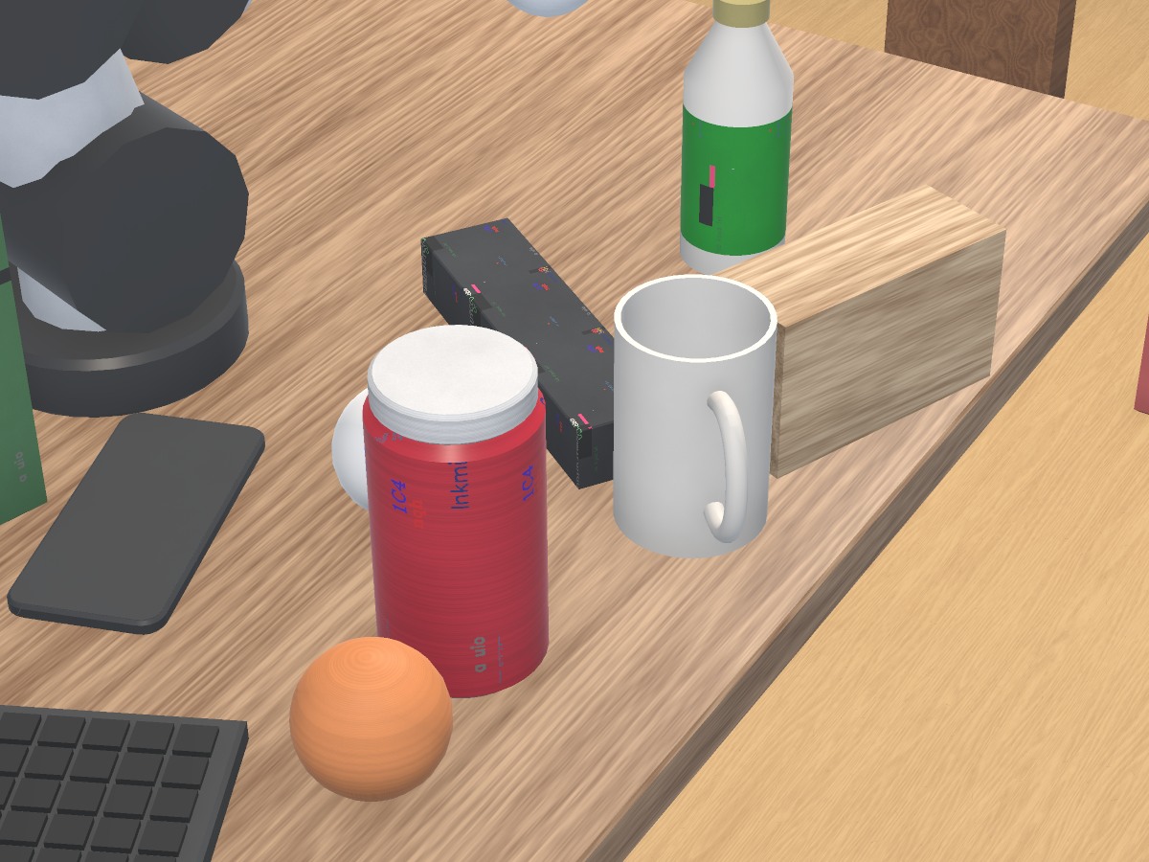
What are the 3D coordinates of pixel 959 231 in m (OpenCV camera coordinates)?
(0.191, -0.099, 1.194)

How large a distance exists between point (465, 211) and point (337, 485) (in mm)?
269

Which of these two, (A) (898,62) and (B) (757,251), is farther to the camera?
(A) (898,62)

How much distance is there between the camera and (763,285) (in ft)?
3.785

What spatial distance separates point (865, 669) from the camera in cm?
217.9

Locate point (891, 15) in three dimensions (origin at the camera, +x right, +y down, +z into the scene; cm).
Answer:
(39.1, -51.2, 297.6)

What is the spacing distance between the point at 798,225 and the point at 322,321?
0.280m

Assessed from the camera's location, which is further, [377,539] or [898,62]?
[898,62]

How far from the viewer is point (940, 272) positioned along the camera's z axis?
1.179m

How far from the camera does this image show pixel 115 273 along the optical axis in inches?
46.38

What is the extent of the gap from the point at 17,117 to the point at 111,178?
0.052m

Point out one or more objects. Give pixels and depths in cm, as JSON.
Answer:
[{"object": "box", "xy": [545, 322], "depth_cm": 122.5}, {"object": "mug", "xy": [692, 414], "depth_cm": 107.7}]

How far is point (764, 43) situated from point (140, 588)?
437mm

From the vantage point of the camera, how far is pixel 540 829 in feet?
3.216

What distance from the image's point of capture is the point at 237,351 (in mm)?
1255

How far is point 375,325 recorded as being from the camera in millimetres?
1289

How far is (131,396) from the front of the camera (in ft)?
3.977

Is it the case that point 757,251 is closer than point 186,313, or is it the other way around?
point 186,313
